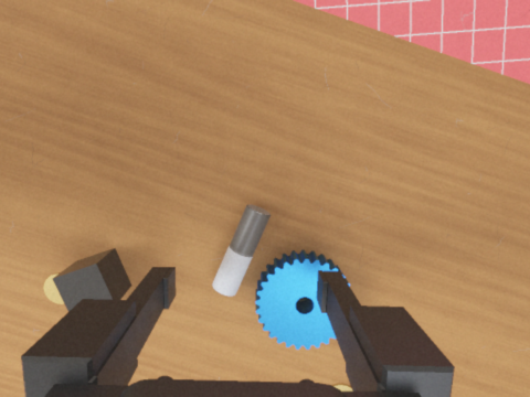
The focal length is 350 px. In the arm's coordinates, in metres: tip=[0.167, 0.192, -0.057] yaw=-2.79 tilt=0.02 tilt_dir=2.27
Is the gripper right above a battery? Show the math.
Battery: at (241, 249)
Spot straight below the gripper: (247, 265)
Error right in the picture ~ -0.003 m
Error up in the picture ~ 0.010 m
Picture right, in the arm's axes = (cos(yaw), sin(yaw)) = (cos(-2.79), sin(-2.79)) = (-0.939, -0.344)
Picture up, in the arm's axes = (-sin(yaw), cos(yaw)) = (0.344, -0.939)
Move = error right * picture right + error up * picture up = -0.003 * (-0.939, -0.344) + 0.010 * (0.344, -0.939) = (0.006, -0.008) m
Target = tip + move = (0.167, 0.192) + (0.006, -0.008) = (0.173, 0.184) m
Length of the move = sqrt(0.006**2 + (-0.008)**2) = 0.010 m
Lined up (within 0.02 m)? 0.010 < 0.02, so yes
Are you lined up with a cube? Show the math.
Cube: at (93, 279)
Spot straight below the gripper: (247, 265)
Error right in the picture ~ -0.077 m
Error up in the picture ~ -0.004 m
Picture right, in the arm's axes = (cos(yaw), sin(yaw)) = (cos(-2.79), sin(-2.79)) = (-0.939, -0.344)
Picture up, in the arm's axes = (-sin(yaw), cos(yaw)) = (0.344, -0.939)
Move = error right * picture right + error up * picture up = -0.077 * (-0.939, -0.344) + (-0.004) * (0.344, -0.939) = (0.071, 0.030) m
Target = tip + move = (0.167, 0.192) + (0.071, 0.030) = (0.238, 0.222) m
Length of the move = sqrt(0.071**2 + 0.030**2) = 0.077 m
Lined up (within 0.02 m)? 0.077 >= 0.02, so no
